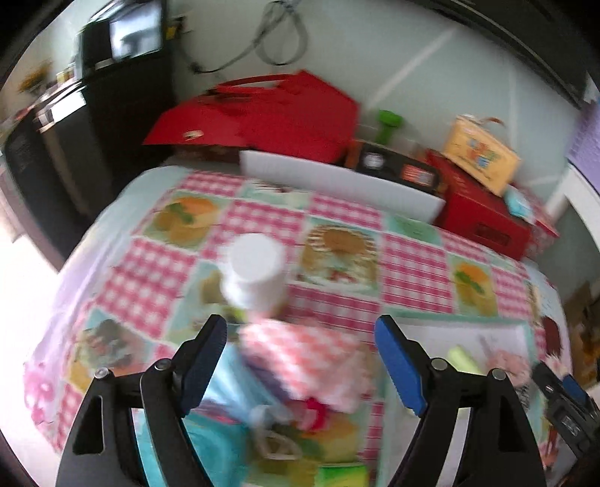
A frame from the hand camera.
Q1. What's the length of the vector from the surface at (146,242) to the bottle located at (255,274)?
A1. 231 millimetres

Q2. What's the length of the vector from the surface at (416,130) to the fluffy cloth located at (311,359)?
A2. 668 millimetres

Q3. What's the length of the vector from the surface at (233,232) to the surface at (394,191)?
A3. 295 millimetres

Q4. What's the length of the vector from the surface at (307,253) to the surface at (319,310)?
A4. 83 millimetres

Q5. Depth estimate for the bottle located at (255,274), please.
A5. 169 millimetres

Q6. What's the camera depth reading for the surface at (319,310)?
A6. 263 millimetres

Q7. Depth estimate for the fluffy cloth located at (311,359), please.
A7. 177 millimetres

